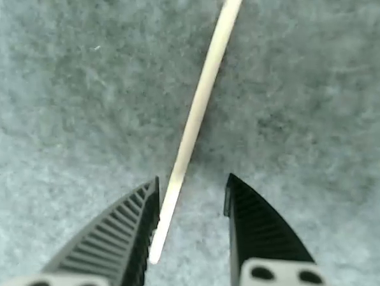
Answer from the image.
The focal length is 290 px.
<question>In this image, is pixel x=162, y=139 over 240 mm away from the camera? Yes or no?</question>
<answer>no</answer>
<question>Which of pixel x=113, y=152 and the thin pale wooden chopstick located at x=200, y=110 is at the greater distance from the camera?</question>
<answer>pixel x=113, y=152</answer>
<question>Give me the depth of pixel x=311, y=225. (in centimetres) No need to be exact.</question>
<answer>16 cm</answer>
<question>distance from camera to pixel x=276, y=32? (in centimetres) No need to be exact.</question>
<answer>13 cm</answer>
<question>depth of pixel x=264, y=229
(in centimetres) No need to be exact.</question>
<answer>10 cm</answer>
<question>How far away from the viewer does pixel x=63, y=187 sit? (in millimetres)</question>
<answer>184 mm</answer>
